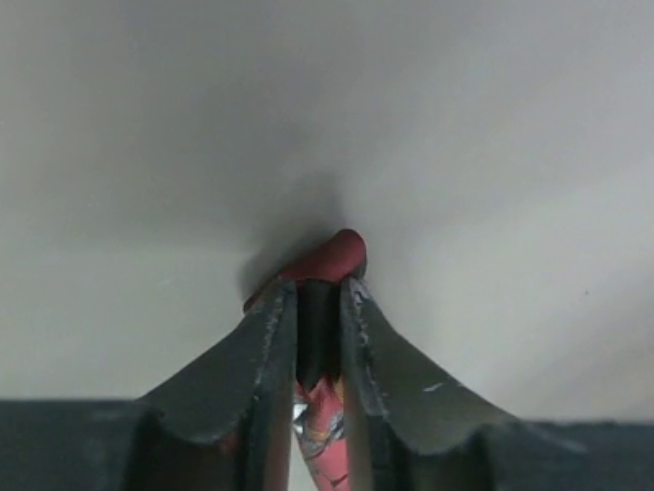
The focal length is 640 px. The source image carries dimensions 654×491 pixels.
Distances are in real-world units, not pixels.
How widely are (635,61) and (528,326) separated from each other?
0.299ft

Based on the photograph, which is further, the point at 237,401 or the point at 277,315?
the point at 277,315

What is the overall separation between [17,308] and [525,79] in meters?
0.132

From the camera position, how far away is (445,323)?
199mm

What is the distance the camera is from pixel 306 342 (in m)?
0.138

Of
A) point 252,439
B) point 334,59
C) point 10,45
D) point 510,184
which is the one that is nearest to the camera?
point 252,439

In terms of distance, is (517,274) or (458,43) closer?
(458,43)

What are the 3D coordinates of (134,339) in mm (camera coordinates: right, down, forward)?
(-49, 24, 161)

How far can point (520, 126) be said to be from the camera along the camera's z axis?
0.535ft

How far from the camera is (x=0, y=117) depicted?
4.66 inches

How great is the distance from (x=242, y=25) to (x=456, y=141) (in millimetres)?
63

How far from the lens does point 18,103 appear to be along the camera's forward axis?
118mm

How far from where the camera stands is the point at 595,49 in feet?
0.516

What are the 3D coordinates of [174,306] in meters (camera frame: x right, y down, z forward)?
(-0.038, 0.015, 0.159)

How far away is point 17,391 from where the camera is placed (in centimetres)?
15.9

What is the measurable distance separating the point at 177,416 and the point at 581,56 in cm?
13.3

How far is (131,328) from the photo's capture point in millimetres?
159

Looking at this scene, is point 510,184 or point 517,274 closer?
point 510,184

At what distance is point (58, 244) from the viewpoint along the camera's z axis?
13.8 centimetres

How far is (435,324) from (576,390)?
8.8 centimetres

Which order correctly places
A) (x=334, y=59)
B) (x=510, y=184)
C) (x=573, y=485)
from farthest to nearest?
(x=510, y=184)
(x=334, y=59)
(x=573, y=485)

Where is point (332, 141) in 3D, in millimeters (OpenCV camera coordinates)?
(1, -24, 147)
